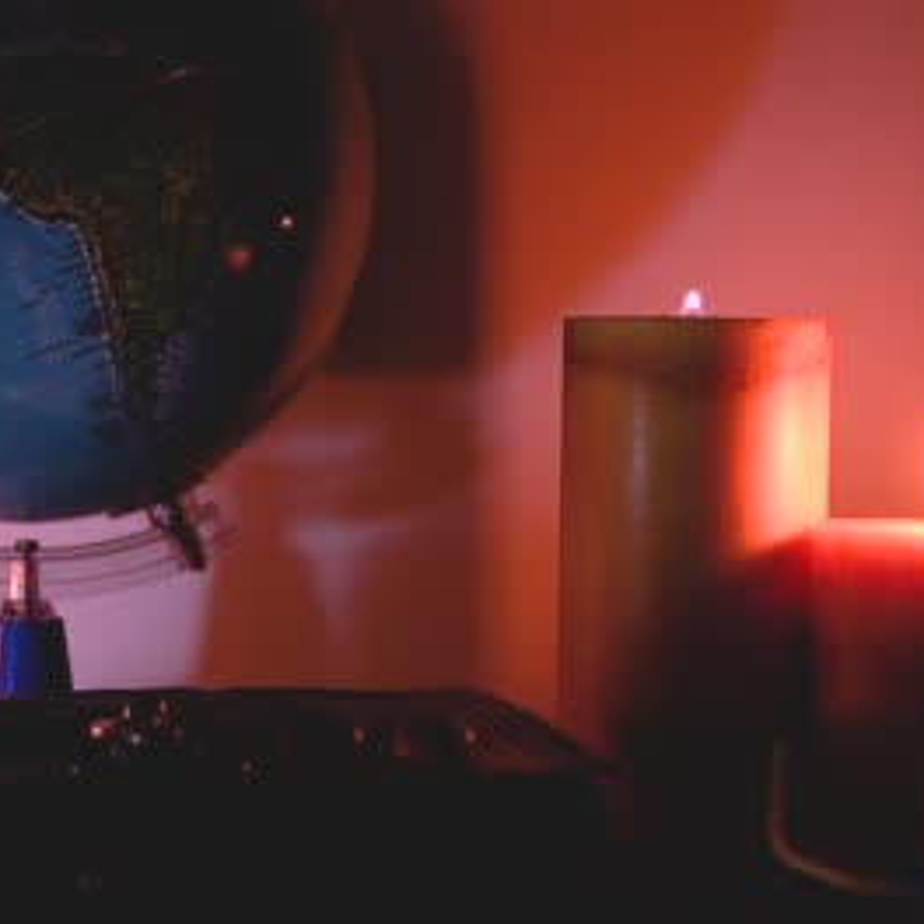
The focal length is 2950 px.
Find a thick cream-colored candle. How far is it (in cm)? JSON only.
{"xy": [691, 558], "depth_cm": 75.9}
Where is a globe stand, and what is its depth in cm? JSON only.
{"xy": [26, 635], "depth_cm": 79.6}
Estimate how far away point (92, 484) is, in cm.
75.0
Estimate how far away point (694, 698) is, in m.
0.76
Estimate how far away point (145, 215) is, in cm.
71.8
